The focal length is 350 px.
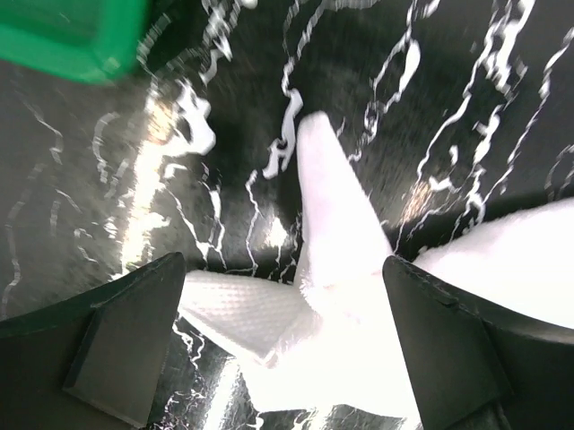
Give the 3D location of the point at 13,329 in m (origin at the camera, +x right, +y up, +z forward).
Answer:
(-0.054, -0.022, 0.068)

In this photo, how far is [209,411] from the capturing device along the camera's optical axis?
10.61 inches

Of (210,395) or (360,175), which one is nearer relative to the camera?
(360,175)

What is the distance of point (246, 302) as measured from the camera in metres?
0.21

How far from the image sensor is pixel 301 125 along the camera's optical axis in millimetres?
205

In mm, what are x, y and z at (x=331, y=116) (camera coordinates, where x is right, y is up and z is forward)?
(25, 60, 205)

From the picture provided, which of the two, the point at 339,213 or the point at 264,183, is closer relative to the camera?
the point at 339,213

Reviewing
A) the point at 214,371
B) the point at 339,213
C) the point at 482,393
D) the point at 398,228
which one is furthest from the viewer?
the point at 214,371

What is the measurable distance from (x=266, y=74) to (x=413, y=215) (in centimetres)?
13.0

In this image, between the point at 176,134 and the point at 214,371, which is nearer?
the point at 176,134

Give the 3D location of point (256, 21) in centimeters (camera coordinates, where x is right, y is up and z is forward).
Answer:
(-1.7, 10.4, 18.3)

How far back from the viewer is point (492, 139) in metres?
0.22

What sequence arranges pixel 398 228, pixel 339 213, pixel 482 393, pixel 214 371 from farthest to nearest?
pixel 214 371
pixel 398 228
pixel 339 213
pixel 482 393

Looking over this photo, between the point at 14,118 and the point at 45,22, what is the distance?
52 millimetres

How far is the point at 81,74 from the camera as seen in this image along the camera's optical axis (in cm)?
12.6

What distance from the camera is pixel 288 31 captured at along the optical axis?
18.7cm

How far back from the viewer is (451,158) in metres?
0.23

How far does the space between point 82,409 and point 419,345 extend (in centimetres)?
9.7

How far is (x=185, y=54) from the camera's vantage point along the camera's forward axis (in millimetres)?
184

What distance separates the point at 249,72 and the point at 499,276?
20.8 cm

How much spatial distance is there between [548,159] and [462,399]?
0.22 m

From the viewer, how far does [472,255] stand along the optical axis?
231 millimetres

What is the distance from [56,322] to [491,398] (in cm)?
9.4
